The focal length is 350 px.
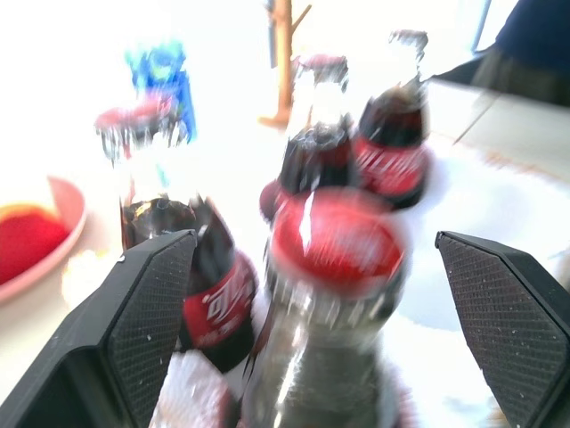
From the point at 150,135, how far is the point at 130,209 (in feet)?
0.11

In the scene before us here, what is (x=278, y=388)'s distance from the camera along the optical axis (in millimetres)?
101

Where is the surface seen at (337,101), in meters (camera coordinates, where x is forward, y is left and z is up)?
(0.192, -0.029, 0.063)

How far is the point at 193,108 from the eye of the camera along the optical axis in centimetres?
44.0

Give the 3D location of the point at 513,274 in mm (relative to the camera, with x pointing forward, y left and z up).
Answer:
(71, -46, -12)

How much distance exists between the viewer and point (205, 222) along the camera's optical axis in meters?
0.15

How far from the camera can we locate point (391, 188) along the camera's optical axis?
0.855 feet

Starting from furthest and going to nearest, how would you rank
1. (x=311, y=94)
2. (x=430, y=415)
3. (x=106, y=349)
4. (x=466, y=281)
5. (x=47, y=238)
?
1. (x=47, y=238)
2. (x=311, y=94)
3. (x=430, y=415)
4. (x=466, y=281)
5. (x=106, y=349)

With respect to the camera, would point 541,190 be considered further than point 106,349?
Yes

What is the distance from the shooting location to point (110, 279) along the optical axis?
69 mm

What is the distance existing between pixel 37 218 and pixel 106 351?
33.4 cm

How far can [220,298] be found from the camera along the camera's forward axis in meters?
0.16

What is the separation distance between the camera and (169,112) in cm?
13.3

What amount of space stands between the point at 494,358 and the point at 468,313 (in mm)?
13

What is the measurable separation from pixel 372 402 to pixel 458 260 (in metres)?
0.05

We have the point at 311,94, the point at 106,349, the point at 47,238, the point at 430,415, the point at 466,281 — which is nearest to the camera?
the point at 106,349

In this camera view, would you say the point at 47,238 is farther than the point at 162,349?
Yes

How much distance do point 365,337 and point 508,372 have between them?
0.106ft

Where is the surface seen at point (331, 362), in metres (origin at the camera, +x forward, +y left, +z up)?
(0.093, -0.012, -0.039)

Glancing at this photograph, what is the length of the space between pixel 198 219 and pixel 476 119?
54.0 centimetres

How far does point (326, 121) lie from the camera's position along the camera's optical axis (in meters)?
0.20

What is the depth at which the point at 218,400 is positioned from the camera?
125 mm

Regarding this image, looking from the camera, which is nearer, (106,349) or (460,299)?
(106,349)
